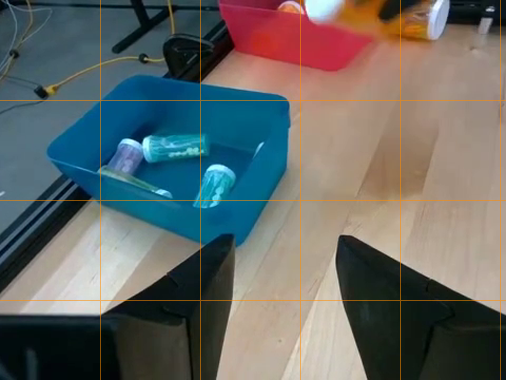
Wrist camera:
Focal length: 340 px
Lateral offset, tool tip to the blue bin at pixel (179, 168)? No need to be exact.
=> Left 9 cm.
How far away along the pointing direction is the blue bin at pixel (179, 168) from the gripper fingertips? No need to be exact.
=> 24 cm.
